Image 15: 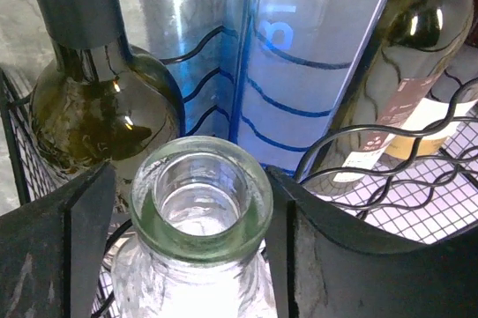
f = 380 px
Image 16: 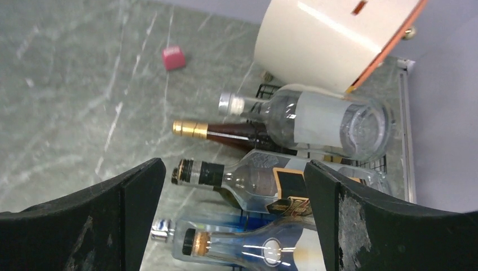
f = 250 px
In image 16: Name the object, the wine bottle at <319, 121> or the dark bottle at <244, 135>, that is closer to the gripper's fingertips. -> the wine bottle
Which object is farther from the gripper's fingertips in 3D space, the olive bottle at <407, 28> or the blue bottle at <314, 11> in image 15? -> the olive bottle
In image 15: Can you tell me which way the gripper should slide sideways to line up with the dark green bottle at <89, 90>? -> left
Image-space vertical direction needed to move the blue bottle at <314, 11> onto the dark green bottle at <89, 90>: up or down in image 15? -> down
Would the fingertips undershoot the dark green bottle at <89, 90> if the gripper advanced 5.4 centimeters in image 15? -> no
